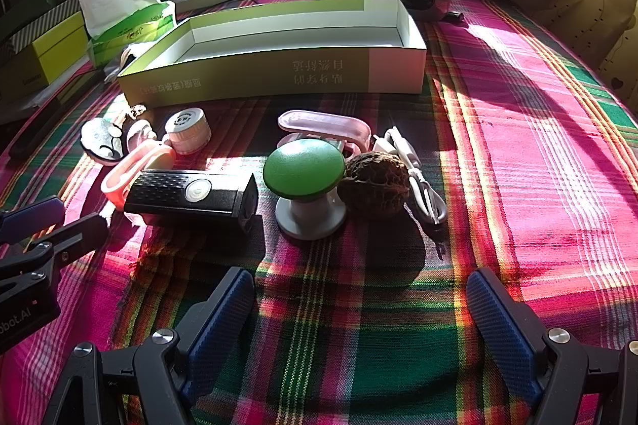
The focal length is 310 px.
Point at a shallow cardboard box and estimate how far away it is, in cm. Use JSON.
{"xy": [278, 31], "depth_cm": 30.5}
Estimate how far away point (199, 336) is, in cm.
7.0
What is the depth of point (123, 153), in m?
0.172
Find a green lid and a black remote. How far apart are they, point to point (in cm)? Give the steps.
Green lid: at (304, 168), depth ≈ 12.2 cm
Black remote: at (169, 198), depth ≈ 12.3 cm
Gap in the image plane ≈ 6.5 cm
Depth gap = 12.3 - 12.2 = 0.1 cm
Total distance = sqrt(gap in the image plane^2 + depth gap^2) = sqrt(6.5^2 + 0.1^2) = 6.5 cm
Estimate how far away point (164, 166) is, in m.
0.159
